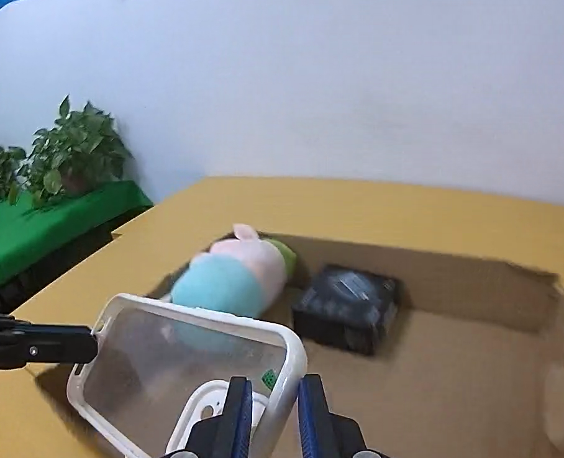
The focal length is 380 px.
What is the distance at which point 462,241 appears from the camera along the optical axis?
590mm

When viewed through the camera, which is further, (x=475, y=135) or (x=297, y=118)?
(x=297, y=118)

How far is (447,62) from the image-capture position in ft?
2.303

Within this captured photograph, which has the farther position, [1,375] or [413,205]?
[413,205]

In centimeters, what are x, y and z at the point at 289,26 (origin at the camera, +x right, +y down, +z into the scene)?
(1.9, -48.3, 82.1)

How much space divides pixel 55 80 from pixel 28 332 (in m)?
1.496

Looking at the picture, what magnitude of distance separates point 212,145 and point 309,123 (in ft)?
1.015

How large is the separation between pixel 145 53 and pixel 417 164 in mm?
834

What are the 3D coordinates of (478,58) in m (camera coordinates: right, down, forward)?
(0.400, -0.367, 0.664)

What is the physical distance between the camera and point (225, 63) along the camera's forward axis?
937mm

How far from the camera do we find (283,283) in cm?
46.5

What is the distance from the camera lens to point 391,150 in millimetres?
849

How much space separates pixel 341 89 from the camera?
83.8 centimetres

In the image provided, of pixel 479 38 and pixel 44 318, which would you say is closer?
pixel 44 318

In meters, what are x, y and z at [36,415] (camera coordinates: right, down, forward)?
(-0.294, 0.210, 0.348)

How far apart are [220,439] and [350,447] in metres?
0.031

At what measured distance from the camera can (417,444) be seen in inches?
10.62

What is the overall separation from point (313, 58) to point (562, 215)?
643 millimetres

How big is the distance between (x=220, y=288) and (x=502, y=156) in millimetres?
680

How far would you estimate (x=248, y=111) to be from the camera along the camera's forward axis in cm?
97.3

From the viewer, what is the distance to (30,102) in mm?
1391

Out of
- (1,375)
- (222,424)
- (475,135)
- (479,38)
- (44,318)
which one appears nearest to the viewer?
(222,424)

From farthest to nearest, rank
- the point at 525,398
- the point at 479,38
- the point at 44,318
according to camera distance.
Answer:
1. the point at 479,38
2. the point at 44,318
3. the point at 525,398
